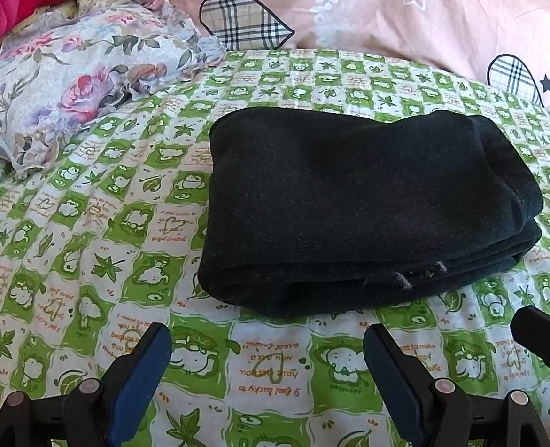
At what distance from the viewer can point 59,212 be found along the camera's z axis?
0.712ft

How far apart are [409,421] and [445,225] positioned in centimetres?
10.6

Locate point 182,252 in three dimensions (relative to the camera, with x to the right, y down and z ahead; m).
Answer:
(-0.064, 0.020, 0.193)

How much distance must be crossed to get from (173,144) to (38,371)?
25.2cm

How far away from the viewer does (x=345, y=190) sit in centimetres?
15.2

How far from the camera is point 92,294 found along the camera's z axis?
0.158 meters

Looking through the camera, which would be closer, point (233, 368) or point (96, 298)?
point (233, 368)

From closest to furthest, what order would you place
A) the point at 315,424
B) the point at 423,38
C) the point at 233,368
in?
the point at 315,424 < the point at 233,368 < the point at 423,38

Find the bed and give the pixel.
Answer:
(37,262)

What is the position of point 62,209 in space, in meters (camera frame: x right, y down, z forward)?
(-0.200, -0.018, 0.219)

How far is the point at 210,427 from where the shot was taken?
10.7cm

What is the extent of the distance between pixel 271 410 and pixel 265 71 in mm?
437

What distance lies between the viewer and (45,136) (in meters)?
0.277

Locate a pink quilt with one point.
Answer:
(414, 3)

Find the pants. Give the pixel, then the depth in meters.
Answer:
(357, 210), 0.140 meters

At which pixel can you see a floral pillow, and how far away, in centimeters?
(84, 74), 30.8 centimeters

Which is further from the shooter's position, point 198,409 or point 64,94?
point 64,94

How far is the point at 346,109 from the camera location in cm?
33.7

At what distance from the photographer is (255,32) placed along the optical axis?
0.441 m

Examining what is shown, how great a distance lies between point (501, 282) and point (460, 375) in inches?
3.82

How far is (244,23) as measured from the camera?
0.438 meters
